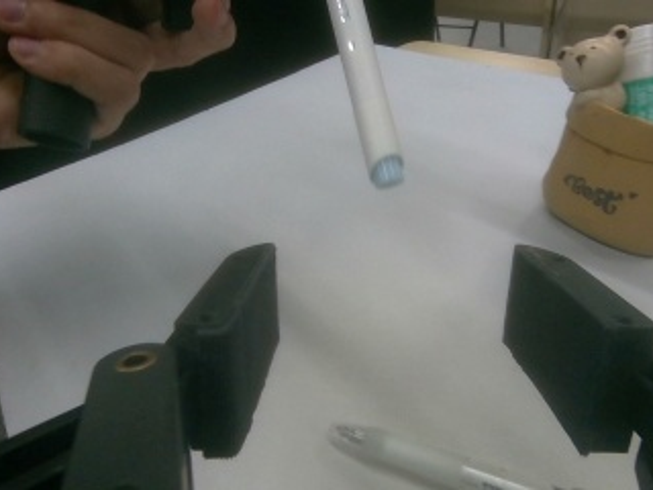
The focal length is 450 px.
Tell me how far into the scene point column 617, row 99 sits, measured from the camera. -> 21 centimeters
Tell me how far into the scene point column 358, row 284 sits, measured from the camera. -> 25 centimeters
Tell me how far into the scene point column 543, row 31 sits, measured from the camera. -> 154 centimeters
Tell me how far into the scene point column 539, row 152 sits, measured from the camera. -> 32 centimeters
